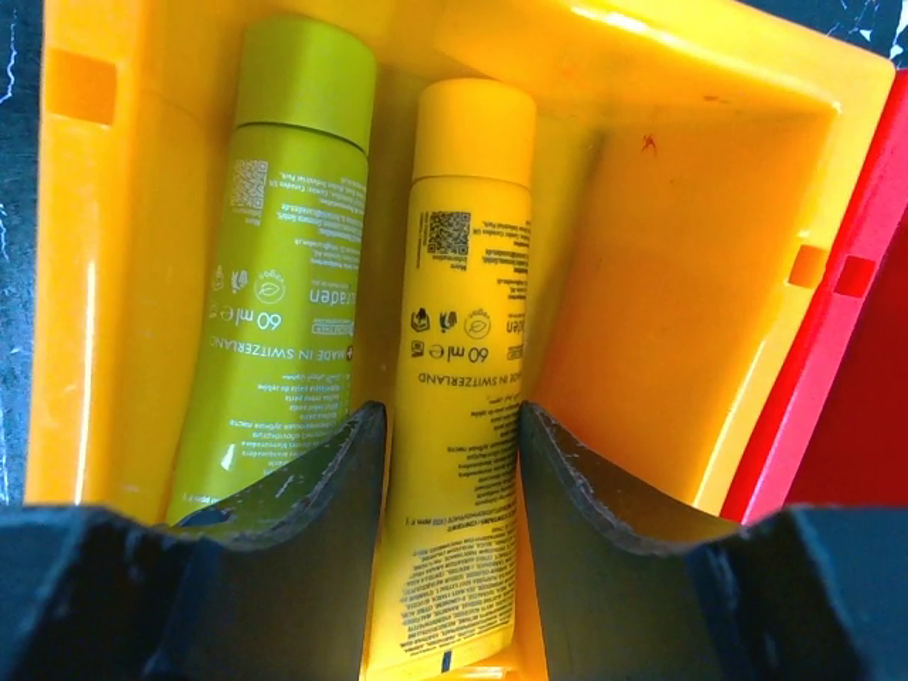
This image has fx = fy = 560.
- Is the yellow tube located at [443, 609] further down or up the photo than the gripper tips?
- Down
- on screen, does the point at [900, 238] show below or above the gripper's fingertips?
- Above
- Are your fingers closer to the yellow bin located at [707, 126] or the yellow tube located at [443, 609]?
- The yellow tube
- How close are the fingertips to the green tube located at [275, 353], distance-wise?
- Around 0.053m
